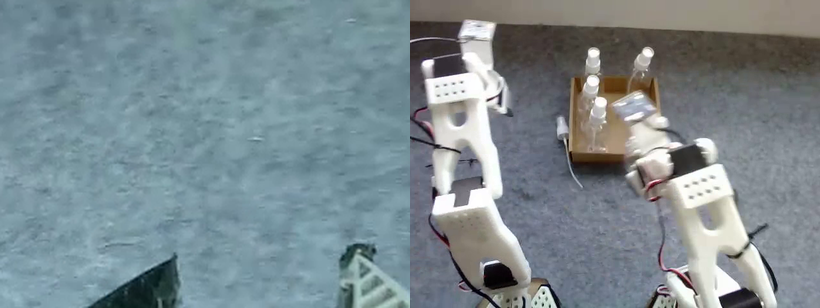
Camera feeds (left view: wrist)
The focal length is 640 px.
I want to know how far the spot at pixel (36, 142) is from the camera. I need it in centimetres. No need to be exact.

Depth: 21 centimetres.

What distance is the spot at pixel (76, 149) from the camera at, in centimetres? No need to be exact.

The camera is 21 centimetres from the spot at pixel (76, 149).

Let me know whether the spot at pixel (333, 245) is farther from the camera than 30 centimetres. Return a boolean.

false

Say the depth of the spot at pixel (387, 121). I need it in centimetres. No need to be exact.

It's about 20 centimetres away.

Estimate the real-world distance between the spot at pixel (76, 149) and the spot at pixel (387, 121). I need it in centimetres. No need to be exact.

It's about 10 centimetres.

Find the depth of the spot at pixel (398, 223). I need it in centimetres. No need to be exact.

The camera is 20 centimetres from the spot at pixel (398, 223).

